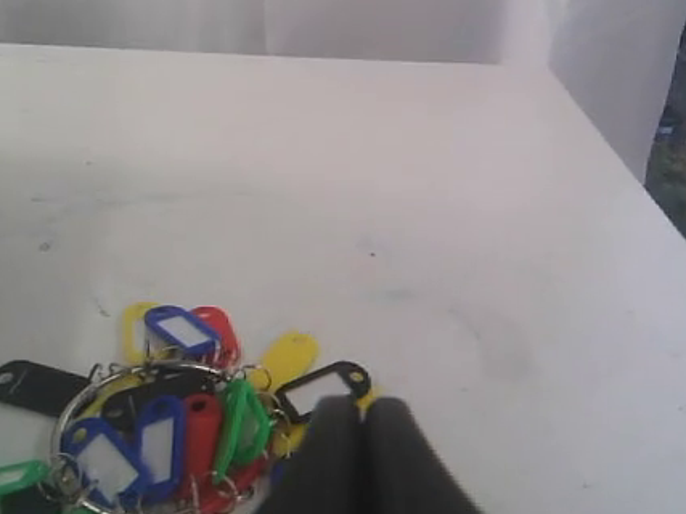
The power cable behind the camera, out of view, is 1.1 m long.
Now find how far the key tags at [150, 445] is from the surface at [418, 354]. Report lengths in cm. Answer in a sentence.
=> The direct distance between the surface at [418, 354] and the key tags at [150, 445] works out to 13.9 centimetres.
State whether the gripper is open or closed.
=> It looks closed.
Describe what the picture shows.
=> A bunch of colourful plastic key tags on a metal ring lies on a white surface, with a dark gripper at the bottom edge of the view.
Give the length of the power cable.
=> The power cable is 1.1 m long.
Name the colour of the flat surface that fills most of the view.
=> The flat surface is white.
